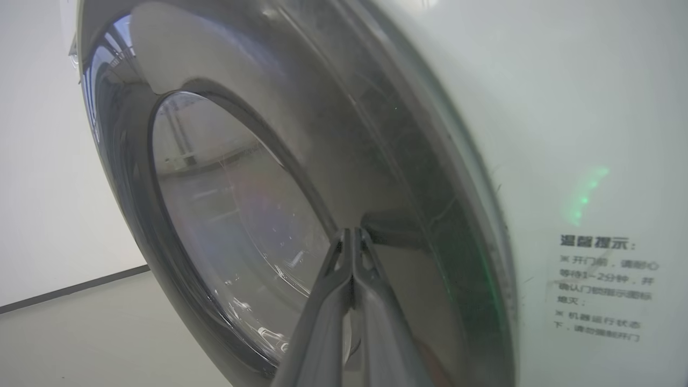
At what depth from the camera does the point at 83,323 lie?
3.144ft

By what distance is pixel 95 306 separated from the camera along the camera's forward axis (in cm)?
104.9

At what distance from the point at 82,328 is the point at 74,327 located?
0.06 meters

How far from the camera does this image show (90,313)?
100.9cm

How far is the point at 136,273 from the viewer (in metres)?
1.24

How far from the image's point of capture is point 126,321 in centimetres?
93.0

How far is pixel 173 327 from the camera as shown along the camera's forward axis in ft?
2.80

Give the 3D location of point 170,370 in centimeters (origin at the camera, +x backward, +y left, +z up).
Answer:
(-69.9, 47.9, -49.2)

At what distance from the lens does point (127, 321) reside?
929 millimetres

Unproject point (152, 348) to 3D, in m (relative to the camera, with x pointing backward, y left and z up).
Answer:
(-0.803, 0.607, -0.495)

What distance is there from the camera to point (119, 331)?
0.88 metres
